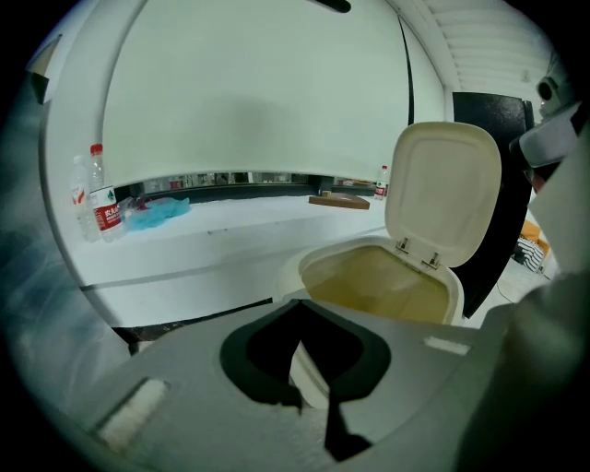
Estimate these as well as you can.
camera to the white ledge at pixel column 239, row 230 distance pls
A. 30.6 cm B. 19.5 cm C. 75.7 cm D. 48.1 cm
A

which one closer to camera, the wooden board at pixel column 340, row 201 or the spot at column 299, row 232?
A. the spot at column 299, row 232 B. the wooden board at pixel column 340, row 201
A

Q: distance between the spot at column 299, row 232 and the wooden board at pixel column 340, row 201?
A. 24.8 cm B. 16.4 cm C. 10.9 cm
A

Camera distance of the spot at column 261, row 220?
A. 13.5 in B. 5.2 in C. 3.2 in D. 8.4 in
A

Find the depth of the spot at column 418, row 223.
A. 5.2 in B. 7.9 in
B

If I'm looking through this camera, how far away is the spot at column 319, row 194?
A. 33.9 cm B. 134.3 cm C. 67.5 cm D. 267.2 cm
C

